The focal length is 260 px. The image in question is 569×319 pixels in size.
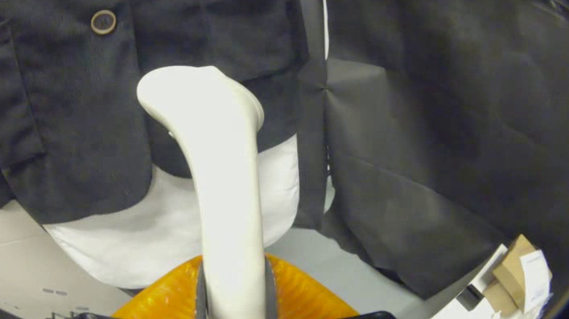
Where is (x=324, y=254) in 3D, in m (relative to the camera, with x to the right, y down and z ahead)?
(0.200, 0.497, 1.114)

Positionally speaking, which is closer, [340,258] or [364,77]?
[364,77]

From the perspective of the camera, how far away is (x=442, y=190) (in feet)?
2.294

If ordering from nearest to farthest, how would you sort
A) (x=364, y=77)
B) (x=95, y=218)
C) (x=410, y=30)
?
(x=95, y=218) < (x=410, y=30) < (x=364, y=77)

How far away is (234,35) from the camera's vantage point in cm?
21.8

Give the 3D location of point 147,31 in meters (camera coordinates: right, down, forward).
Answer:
(-0.112, -0.128, 0.173)

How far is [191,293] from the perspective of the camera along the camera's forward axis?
0.313ft

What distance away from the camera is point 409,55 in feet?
1.970

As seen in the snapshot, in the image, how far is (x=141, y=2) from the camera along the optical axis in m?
0.156

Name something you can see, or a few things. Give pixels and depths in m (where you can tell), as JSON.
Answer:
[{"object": "garment steamer", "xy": [219, 181]}, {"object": "jacket", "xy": [119, 45], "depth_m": 0.161}]

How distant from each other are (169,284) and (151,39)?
21.3 centimetres

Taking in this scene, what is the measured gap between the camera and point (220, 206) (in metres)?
0.122

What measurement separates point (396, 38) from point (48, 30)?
752 mm

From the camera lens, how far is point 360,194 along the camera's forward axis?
0.985 metres

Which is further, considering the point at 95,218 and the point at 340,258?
the point at 340,258

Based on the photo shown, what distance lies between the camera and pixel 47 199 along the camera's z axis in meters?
0.168

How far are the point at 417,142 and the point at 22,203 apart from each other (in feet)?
2.902

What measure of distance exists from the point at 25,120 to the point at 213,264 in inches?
8.30
